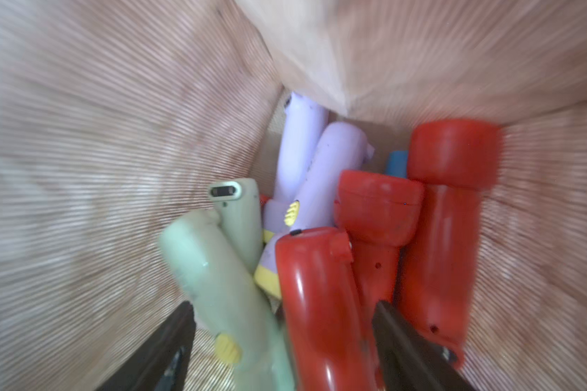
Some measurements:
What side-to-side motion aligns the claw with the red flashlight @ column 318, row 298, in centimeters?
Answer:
1.4 right
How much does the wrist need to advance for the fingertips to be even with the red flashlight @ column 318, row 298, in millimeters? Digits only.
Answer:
8
